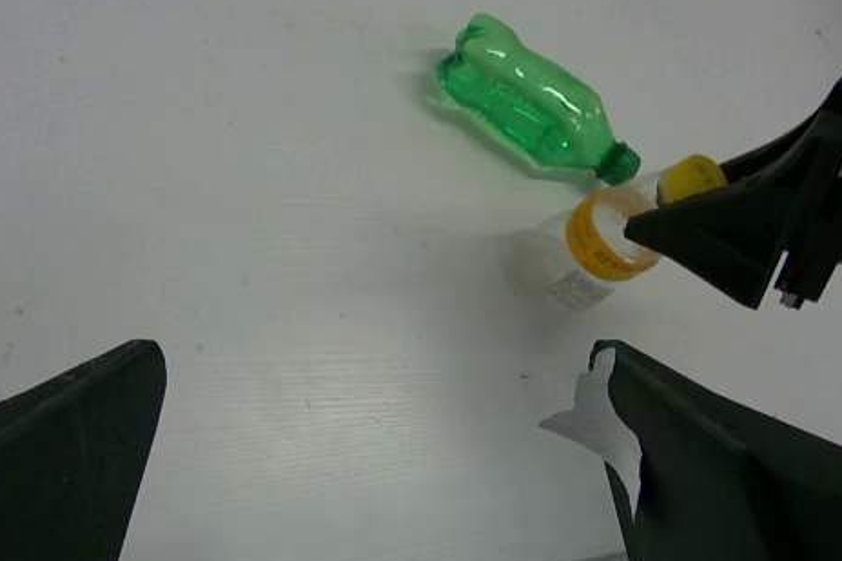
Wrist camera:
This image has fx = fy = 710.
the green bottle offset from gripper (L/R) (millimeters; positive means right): +92
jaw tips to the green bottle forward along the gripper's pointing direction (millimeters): 311
